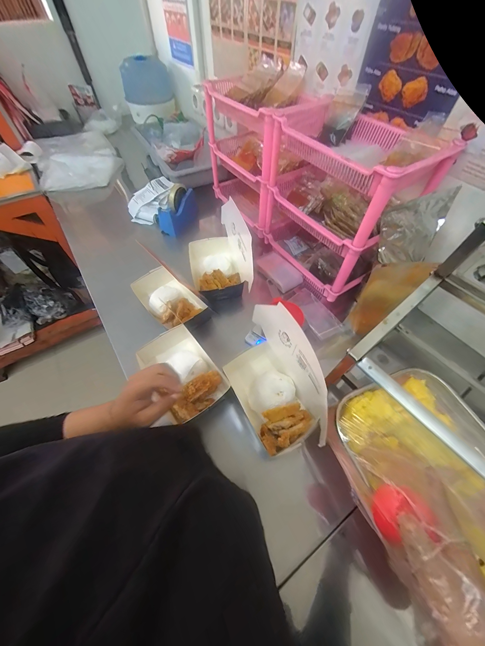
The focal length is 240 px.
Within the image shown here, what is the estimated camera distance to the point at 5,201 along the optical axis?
0.876m

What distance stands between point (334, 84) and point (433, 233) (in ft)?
1.360

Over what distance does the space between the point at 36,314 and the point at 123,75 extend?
1326mm

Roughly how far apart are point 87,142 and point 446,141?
1.496 meters

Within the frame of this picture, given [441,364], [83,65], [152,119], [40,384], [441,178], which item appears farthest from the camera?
[40,384]

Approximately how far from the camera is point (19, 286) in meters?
1.375

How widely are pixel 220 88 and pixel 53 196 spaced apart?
2.605 feet

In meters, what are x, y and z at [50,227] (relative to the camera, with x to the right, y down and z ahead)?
(-0.858, -0.429, 1.054)

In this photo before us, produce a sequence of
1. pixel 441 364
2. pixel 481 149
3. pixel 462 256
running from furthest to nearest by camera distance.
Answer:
1. pixel 441 364
2. pixel 481 149
3. pixel 462 256

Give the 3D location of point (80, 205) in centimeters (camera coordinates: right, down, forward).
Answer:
(-69.8, -50.8, 101.4)

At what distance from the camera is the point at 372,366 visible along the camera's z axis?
0.291 metres

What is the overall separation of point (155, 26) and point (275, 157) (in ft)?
4.563

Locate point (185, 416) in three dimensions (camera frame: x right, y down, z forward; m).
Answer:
(-0.106, 0.173, 0.437)

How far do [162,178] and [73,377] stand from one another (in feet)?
4.873

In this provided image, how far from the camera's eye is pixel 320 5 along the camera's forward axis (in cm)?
50.3

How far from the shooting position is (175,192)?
76.6 cm

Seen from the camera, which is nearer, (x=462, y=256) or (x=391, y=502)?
(x=391, y=502)

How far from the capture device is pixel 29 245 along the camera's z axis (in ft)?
4.620

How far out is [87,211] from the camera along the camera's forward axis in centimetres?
106.1

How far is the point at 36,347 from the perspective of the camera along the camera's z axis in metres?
1.364

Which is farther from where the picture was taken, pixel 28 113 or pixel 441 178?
pixel 28 113

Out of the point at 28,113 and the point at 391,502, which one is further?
the point at 28,113

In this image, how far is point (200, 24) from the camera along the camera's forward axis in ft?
2.815
